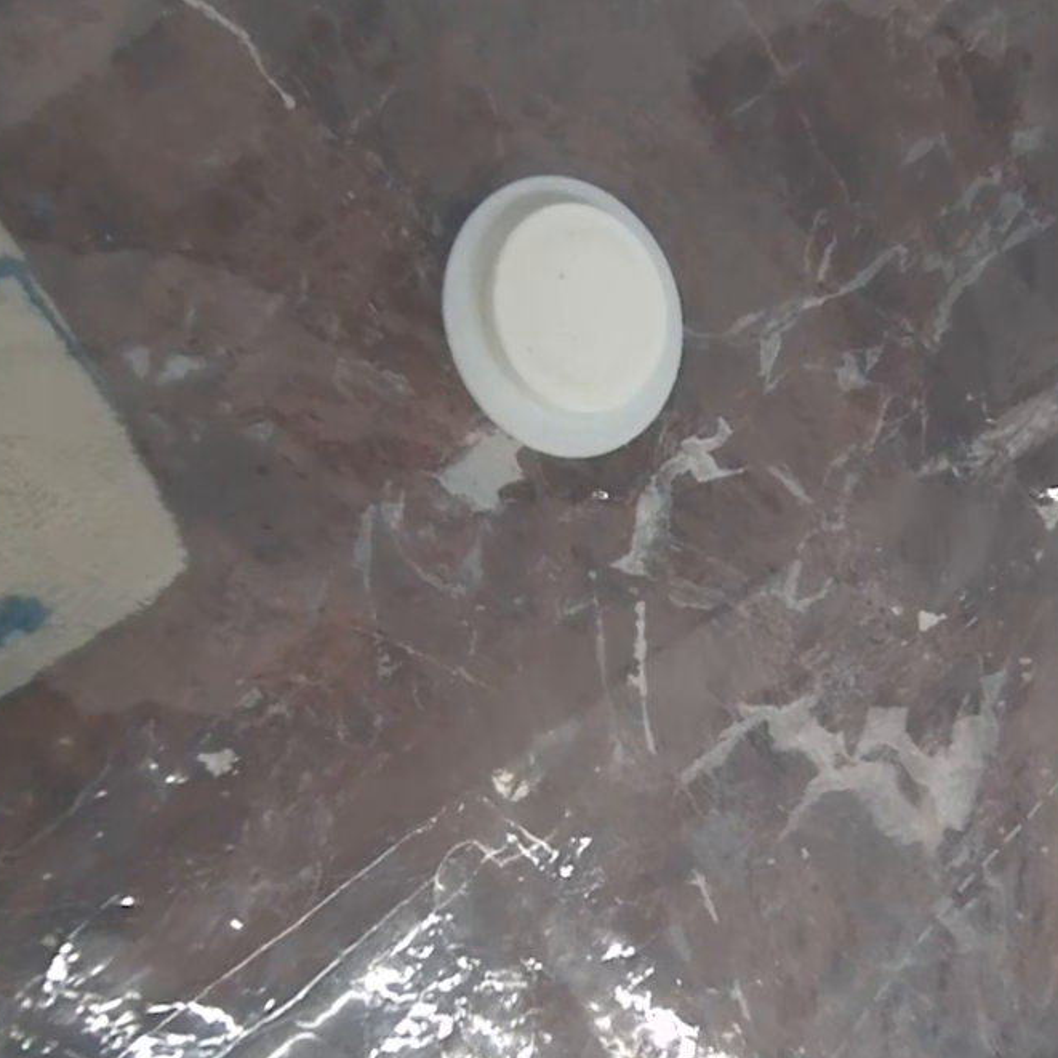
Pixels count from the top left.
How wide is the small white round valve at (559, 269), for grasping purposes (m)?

0.049 metres

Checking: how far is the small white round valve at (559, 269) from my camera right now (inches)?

8.4 inches

